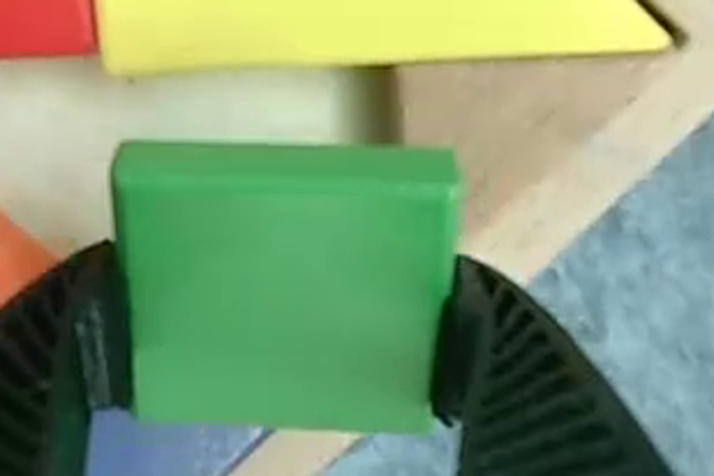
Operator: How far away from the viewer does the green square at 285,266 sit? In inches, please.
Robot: 4.3 in
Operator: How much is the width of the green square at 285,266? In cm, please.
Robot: 3.4 cm
